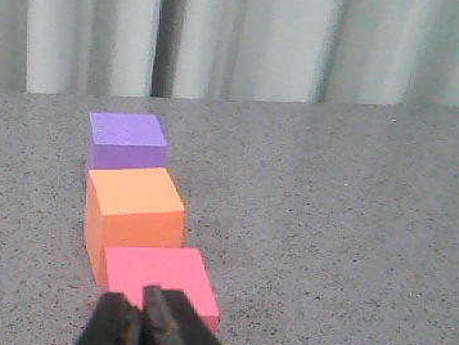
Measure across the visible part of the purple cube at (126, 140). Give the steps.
Actual span ≈ 6.3 cm
Opposite edges: (89, 140), (165, 140)
Span in the image = 165 - 89 = 76 px
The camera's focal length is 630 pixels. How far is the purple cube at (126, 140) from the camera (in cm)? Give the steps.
Distance from the camera = focal length * actual span / span in the image = 630 * 6.3 / 76 = 52.2 cm
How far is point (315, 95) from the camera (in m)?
0.796
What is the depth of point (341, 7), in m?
0.747
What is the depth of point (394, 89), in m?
0.804
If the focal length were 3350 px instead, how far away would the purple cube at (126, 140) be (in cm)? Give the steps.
Distance from the camera = focal length * actual span / span in the image = 3350 * 6.3 / 76 = 277.7 cm
